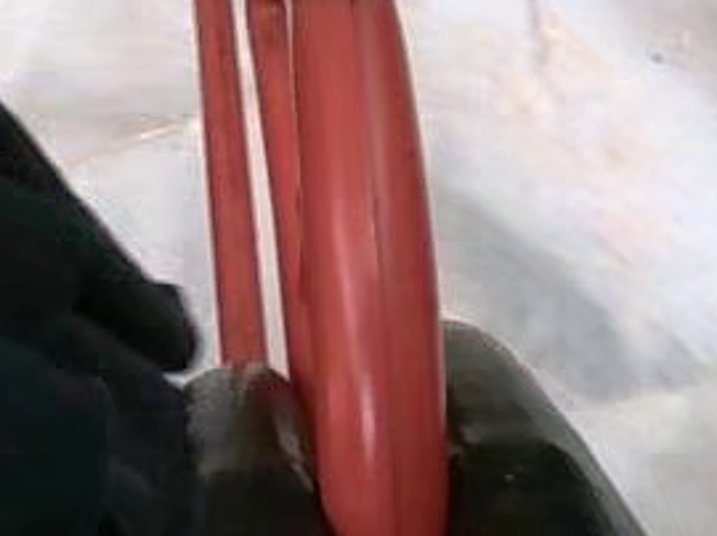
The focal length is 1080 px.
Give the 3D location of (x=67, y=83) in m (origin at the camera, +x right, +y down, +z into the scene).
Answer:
(-0.214, -0.136, 0.788)

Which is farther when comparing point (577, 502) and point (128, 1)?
point (128, 1)

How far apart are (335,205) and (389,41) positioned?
0.039ft

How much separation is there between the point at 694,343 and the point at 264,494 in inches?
27.34

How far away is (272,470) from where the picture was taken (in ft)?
0.221

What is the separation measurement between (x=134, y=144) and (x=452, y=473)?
2.396ft

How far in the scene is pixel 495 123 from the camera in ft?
2.510

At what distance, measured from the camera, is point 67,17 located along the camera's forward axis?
2.634 ft

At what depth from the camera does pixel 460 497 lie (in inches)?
2.65

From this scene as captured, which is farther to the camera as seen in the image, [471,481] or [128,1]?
[128,1]

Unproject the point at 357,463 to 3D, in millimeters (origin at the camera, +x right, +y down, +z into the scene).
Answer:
(0, 12, 66)

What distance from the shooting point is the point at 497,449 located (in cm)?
7.0

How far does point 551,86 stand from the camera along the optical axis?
2.528ft

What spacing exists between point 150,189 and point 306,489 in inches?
28.14

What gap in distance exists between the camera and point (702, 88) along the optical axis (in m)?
0.766

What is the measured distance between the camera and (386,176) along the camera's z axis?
2.77 inches

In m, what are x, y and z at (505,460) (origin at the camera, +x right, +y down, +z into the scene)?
(0.009, 0.012, 0.069)

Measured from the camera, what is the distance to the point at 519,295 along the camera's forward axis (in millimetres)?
734
